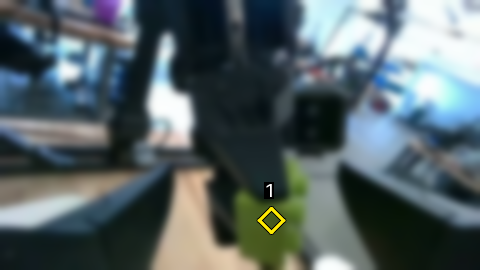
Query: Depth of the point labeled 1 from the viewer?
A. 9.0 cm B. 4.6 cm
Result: A
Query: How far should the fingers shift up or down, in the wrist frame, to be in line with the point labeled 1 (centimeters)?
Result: 0.6 cm down
